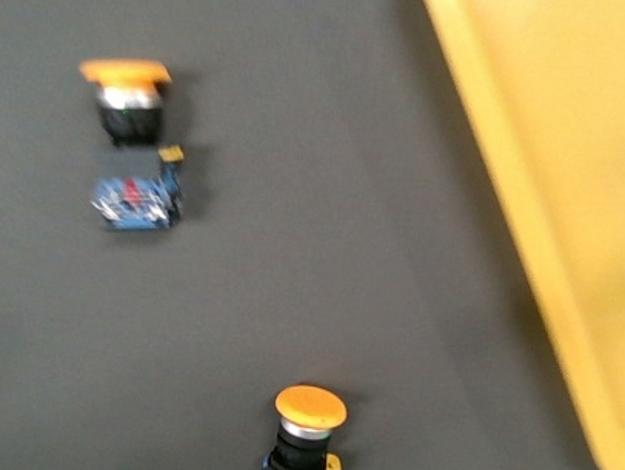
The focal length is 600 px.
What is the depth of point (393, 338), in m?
0.338
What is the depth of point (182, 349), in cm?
33.4
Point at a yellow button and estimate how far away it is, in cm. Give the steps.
Position in the image: (308, 406)
Edges: (277, 407), (345, 407)
Apparent size = 345 - 277 = 68 px
True size: about 3.8 cm
Distance from the camera = focal length * true size / apparent size = 600 * 3.8 / 68 = 33.5 cm
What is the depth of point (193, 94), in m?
0.304
